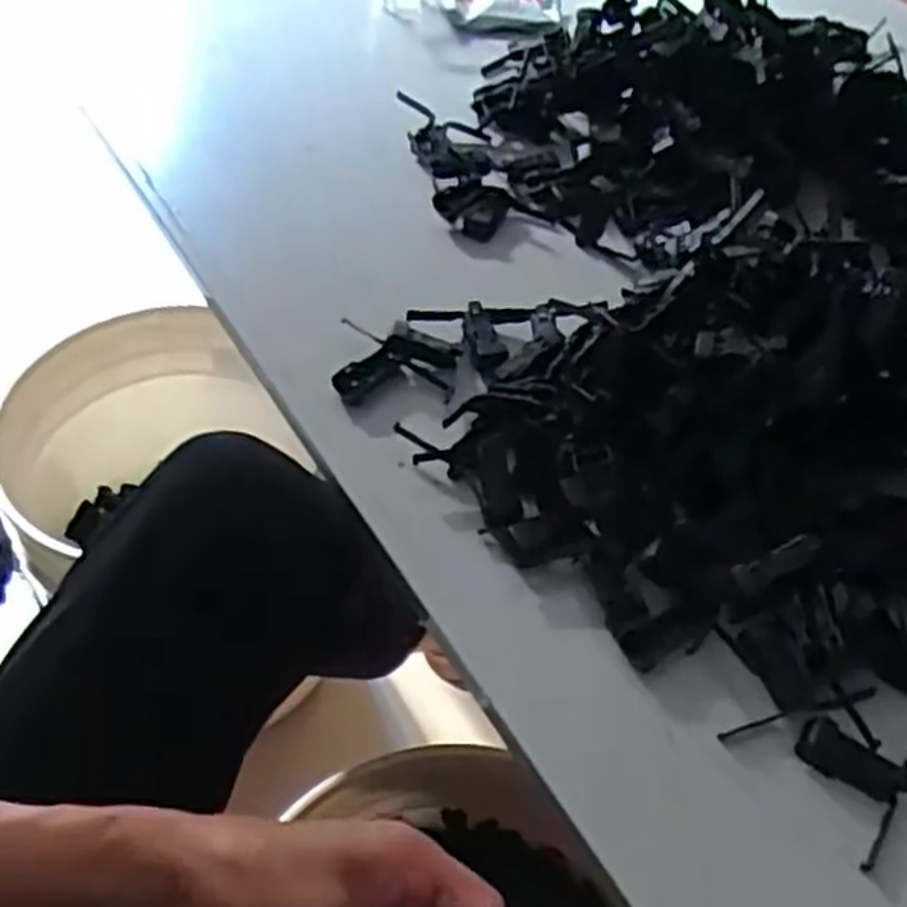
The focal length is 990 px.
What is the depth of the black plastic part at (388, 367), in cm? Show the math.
Edge pixels: (333, 374), (457, 365)
Actual span ≈ 7.6 cm
Span in the image = sqrt((457 - 333)^2 + (374 - 365)^2) = 124 px
Distance = focal length * actual span / span in the image = 990 * 7.6 / 124 = 60.7 cm
